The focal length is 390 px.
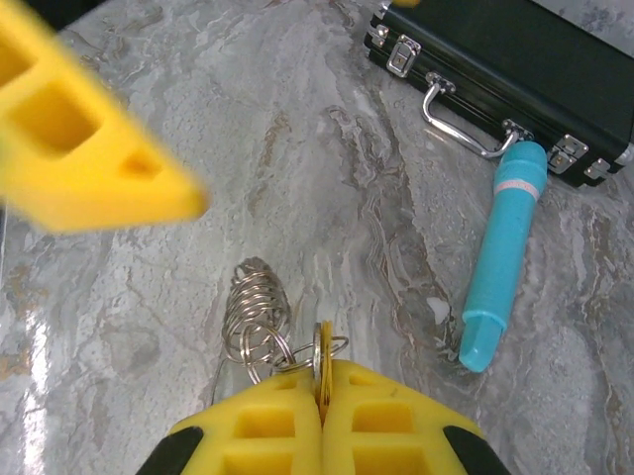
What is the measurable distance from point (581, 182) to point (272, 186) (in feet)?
1.067

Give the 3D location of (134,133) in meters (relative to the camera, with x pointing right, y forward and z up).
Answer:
(-0.033, 0.068, 0.019)

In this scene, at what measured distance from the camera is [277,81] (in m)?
0.393

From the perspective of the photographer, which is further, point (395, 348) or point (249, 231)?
point (249, 231)

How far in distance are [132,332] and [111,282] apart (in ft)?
0.124

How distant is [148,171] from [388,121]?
1.195ft

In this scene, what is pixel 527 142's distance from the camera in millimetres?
373

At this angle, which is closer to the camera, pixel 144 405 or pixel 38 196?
pixel 38 196

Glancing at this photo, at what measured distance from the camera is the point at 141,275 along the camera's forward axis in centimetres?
26.2

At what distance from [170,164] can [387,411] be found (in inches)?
2.41

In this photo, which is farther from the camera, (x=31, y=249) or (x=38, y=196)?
(x=31, y=249)

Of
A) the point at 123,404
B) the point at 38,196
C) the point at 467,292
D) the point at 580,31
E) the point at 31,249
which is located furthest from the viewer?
the point at 580,31

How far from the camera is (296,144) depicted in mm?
356

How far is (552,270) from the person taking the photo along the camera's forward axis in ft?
1.153

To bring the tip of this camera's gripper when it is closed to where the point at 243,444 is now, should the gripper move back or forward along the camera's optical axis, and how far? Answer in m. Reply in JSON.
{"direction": "back", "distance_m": 0.033}

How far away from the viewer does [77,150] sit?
6.4 centimetres

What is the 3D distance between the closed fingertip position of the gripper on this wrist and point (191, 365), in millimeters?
174

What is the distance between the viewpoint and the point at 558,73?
1.332ft

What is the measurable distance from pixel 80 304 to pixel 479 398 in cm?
27.7

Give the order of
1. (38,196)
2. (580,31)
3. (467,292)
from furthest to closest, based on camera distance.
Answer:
1. (580,31)
2. (467,292)
3. (38,196)

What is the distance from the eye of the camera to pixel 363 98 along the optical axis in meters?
0.411

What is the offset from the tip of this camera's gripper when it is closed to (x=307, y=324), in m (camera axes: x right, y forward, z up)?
(-0.009, 0.178, -0.025)

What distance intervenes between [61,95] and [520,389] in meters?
0.323

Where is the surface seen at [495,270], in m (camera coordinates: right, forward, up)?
(0.138, 0.299, -0.025)

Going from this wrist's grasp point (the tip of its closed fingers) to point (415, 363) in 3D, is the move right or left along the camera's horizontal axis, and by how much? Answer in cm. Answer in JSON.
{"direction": "right", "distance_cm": 6.8}

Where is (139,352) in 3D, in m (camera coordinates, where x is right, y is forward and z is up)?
(-0.111, 0.237, -0.071)

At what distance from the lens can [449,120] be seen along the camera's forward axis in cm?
42.7
